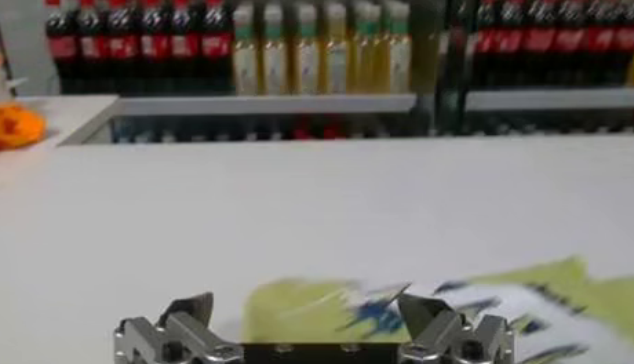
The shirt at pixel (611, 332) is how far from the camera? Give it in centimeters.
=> 29.5 cm
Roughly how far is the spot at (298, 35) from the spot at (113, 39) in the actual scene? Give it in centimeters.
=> 42.2 cm
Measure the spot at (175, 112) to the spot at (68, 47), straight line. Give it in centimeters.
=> 27.9 cm
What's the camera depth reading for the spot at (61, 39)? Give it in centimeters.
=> 99.0 cm
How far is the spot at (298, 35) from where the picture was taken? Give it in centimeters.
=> 106.2 cm
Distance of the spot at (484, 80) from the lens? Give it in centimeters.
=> 114.3 cm
